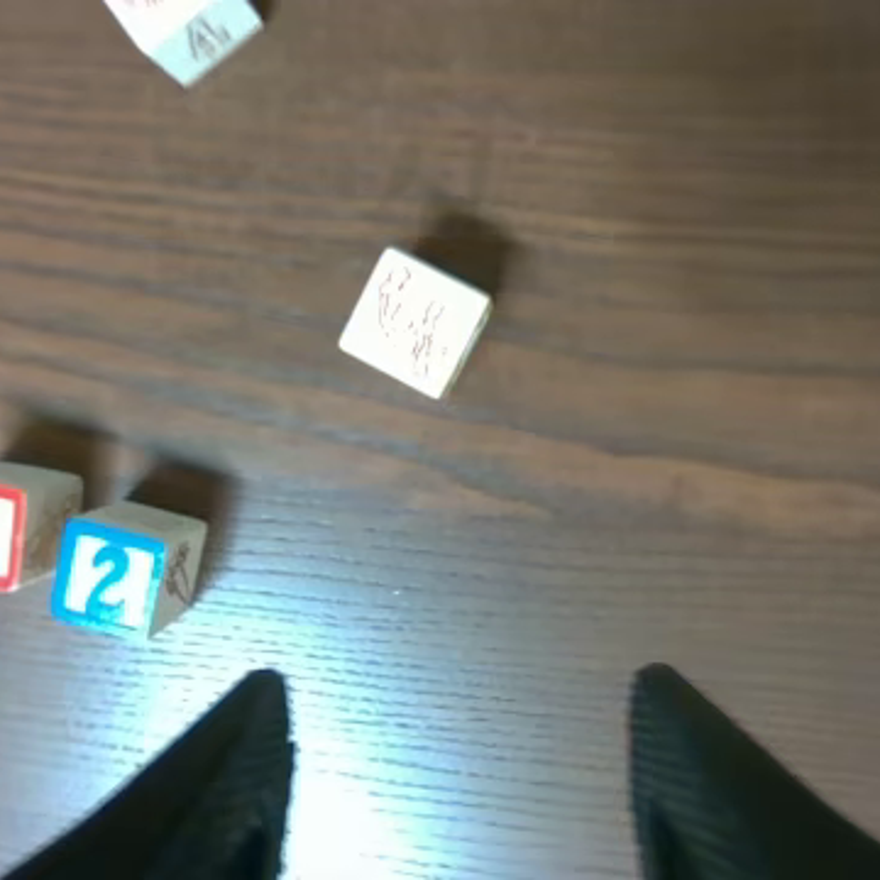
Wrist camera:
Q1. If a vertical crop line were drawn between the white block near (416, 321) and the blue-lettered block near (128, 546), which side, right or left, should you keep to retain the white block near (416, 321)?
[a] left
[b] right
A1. [b]

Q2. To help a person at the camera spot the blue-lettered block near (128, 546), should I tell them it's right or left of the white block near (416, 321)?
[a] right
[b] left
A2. [b]

